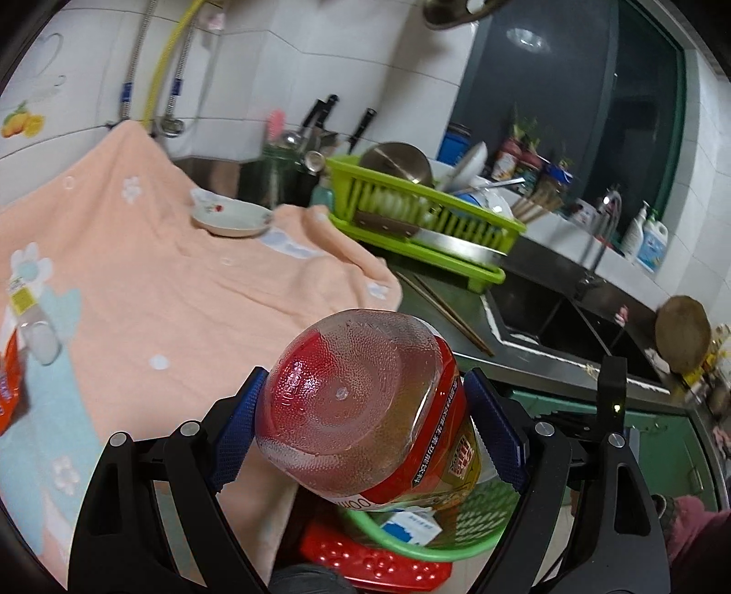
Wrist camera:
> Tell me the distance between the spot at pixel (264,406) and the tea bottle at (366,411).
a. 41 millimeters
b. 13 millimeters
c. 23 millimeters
a
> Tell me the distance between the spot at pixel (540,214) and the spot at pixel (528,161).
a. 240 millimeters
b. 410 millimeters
a
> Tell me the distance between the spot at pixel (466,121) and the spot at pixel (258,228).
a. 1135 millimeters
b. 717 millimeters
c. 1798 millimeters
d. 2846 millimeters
b
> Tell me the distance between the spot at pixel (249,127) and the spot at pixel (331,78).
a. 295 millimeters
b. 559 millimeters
a
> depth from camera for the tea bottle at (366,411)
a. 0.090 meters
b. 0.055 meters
a
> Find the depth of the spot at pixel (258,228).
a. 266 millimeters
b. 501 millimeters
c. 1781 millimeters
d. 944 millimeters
b
